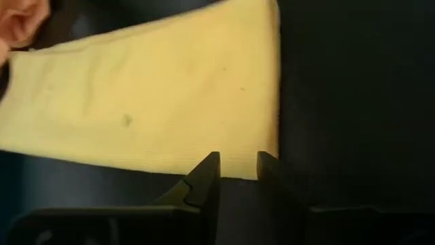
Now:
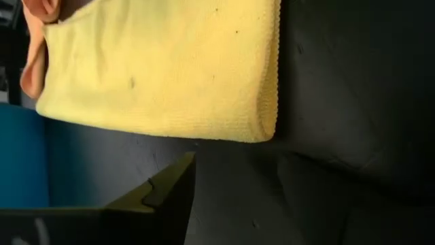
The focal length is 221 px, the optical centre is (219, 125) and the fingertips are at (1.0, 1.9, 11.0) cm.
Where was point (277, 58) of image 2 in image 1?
[278, 114]
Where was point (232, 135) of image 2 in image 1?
[242, 173]
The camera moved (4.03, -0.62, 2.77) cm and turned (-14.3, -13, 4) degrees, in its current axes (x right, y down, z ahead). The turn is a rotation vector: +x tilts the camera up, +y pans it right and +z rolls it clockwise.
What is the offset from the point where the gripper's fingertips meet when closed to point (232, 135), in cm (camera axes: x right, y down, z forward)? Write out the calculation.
Same point in image 1: (242, 173)
Lens distortion: small
Corrected for the turn = (242, 173) rotated by (14.3, 13, -4) degrees = (295, 114)
Parallax in x = 295 - 232 = 63 px
Pixels from centre = 295 - 219 = 76 px
Depth = (focal length * move right - pixels from centre * move ahead) / parallax = (221 * 4.03 - 76 * 2.77) / 63 = (890.63 - 210.52) / 63 = 680.11 / 63 = 10.8 cm
Right of the camera = (x - centre x) * depth / focal length = (232 - 219) * 10.8 / 221 = 0.6 cm
Down from the camera = (y - centre y) * depth / focal length = (135 - 125) * 10.8 / 221 = 0.5 cm
Offset = (right, down, depth) - fingertips = (0.6, 0.5, 10.8) - (1.0, 1.9, 11.0) = (-0.4, -1.4, -0.2) cm
Between the fingers? maybe
